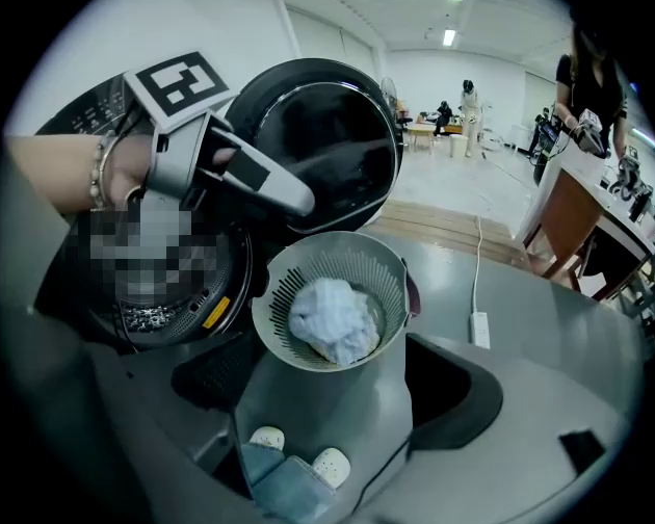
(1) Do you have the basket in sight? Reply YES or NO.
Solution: YES
